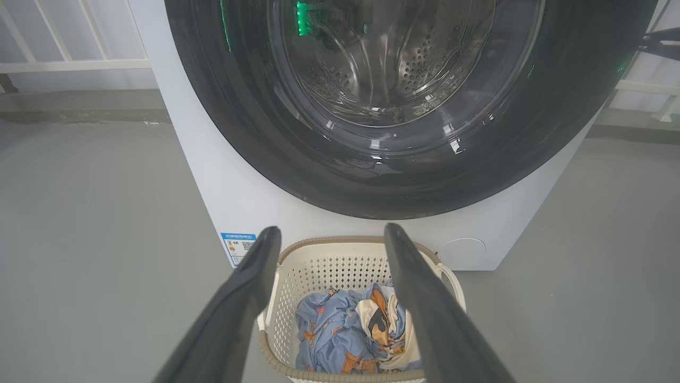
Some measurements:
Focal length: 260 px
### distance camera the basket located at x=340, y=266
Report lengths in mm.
Around 514 mm

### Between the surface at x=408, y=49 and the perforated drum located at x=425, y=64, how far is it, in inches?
Around 1.2 in

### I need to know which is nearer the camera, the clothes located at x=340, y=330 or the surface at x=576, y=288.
The clothes located at x=340, y=330

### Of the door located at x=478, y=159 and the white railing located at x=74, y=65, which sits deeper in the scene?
The white railing

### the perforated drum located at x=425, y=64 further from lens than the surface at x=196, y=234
Nope

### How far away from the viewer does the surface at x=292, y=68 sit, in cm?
Around 32.9 cm

